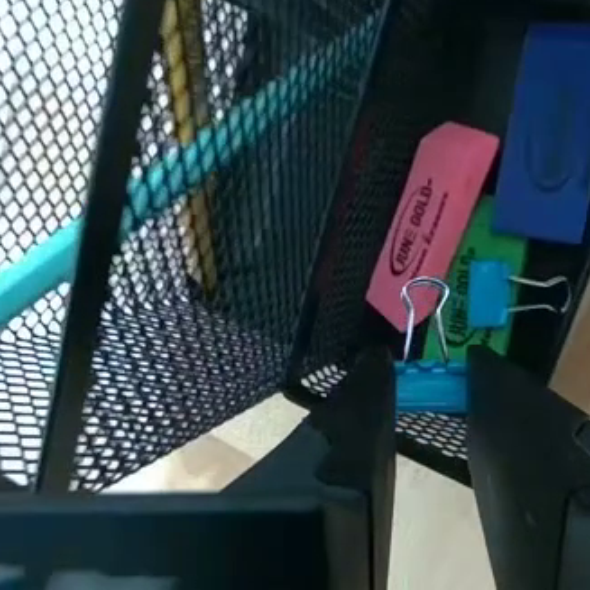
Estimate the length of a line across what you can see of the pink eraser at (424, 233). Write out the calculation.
Actual size ≈ 5.4 cm
Opposite edges: (390, 322), (466, 125)
Size in pixels = √((466 - 390)² + (322 - 125)²) = 211 px
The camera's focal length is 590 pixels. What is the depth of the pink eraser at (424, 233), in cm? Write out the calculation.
Depth = focal length · actual size / size in pixels = 590 · 5.4 / 211 = 15.1 cm
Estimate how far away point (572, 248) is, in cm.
14.1
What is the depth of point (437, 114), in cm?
15.4
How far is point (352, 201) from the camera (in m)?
0.138
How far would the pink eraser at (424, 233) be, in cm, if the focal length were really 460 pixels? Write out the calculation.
Depth = focal length · actual size / size in pixels = 460 · 5.4 / 211 = 11.8 cm
